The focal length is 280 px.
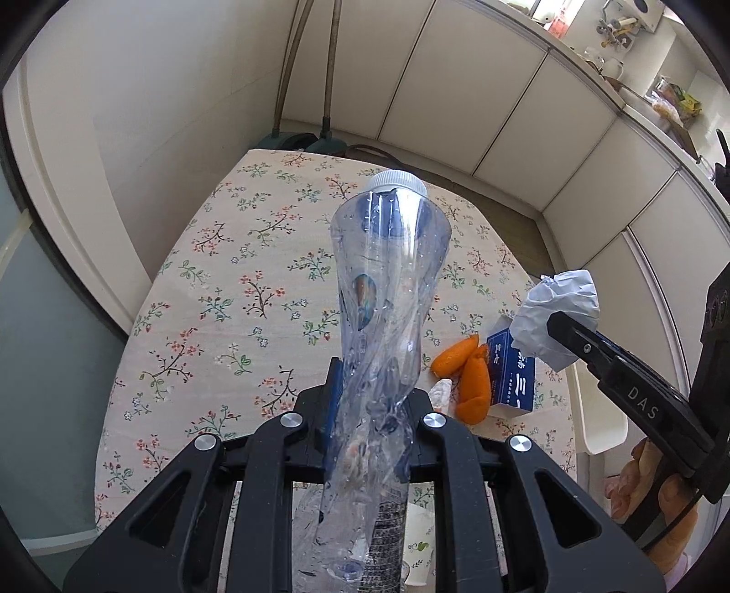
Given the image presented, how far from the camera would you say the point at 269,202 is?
0.38 meters

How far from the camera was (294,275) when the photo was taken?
332 millimetres

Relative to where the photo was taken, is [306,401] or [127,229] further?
[127,229]

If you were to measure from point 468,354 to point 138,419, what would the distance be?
37.3cm

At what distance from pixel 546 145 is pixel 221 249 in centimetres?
115.2

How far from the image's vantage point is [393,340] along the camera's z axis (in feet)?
0.32

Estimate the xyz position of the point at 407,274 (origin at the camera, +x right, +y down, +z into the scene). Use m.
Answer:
(0.015, -0.009, 0.101)

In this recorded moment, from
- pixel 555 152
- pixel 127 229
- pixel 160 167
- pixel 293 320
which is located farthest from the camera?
pixel 555 152

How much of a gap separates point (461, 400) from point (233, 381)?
248 mm

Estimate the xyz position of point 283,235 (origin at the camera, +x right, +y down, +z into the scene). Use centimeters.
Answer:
(-10.7, -8.3, 35.4)

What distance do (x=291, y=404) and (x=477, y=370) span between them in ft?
0.67

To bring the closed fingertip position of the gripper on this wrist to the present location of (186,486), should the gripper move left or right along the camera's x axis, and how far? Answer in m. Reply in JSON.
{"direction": "left", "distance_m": 0.045}

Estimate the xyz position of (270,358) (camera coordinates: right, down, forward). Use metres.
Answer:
(-0.096, 0.062, 0.274)

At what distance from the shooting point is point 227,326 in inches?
10.75

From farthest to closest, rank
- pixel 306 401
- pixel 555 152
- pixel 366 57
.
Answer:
pixel 555 152, pixel 366 57, pixel 306 401

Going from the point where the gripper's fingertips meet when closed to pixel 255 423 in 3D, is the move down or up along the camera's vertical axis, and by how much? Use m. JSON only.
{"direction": "down", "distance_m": 0.085}

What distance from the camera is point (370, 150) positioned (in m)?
1.00

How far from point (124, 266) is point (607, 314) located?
115.6 cm

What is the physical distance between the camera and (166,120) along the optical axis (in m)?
0.32

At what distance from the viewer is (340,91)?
77.5cm

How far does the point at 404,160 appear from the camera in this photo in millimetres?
1028

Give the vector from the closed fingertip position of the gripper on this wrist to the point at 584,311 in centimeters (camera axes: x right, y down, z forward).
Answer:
(15.1, -2.6, 1.9)

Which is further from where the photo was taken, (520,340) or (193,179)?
(193,179)

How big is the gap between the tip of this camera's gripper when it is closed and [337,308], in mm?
199

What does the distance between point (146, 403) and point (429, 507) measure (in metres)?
0.31

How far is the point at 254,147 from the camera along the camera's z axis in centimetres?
76.5

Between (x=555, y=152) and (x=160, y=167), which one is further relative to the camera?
(x=555, y=152)
